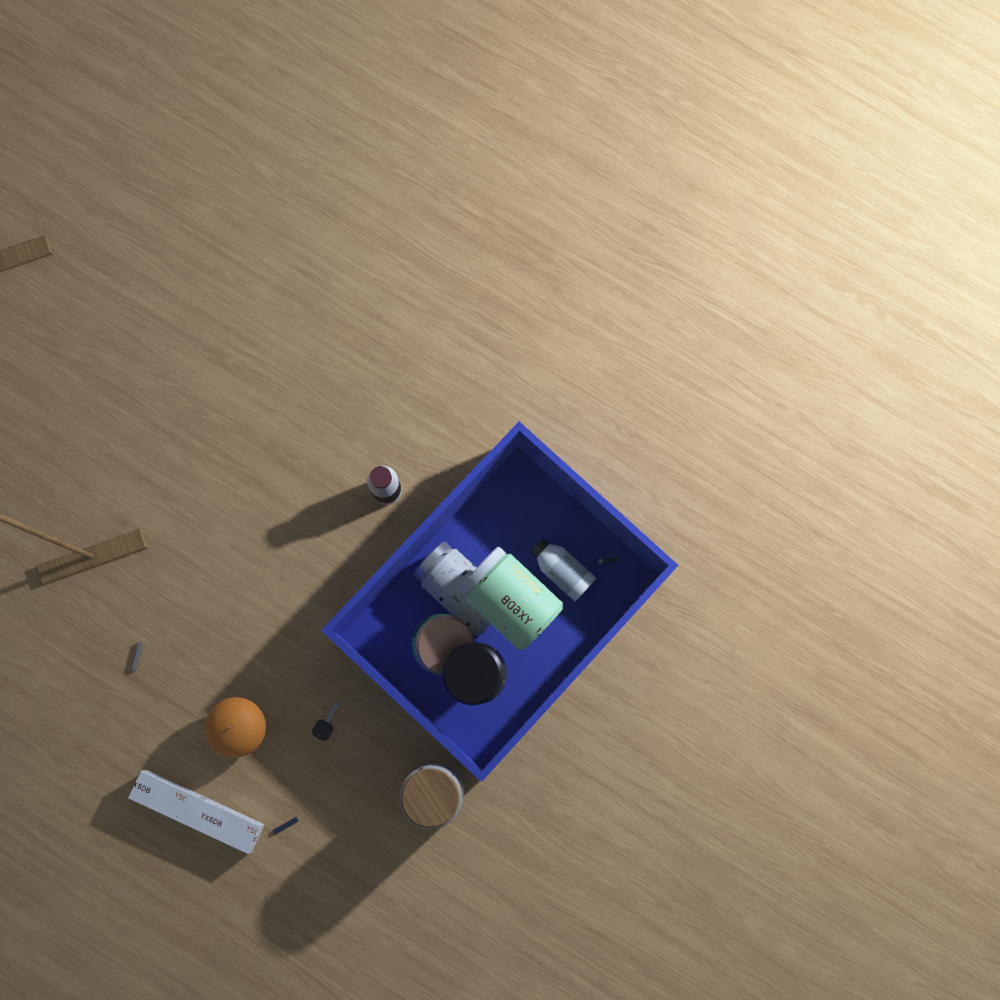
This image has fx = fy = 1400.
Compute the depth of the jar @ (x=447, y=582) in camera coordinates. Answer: 198cm
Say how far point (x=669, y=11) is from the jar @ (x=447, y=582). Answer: 97cm
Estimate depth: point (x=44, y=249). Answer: 212cm
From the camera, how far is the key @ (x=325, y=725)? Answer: 202cm
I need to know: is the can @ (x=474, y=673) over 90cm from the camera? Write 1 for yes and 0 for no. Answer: 1
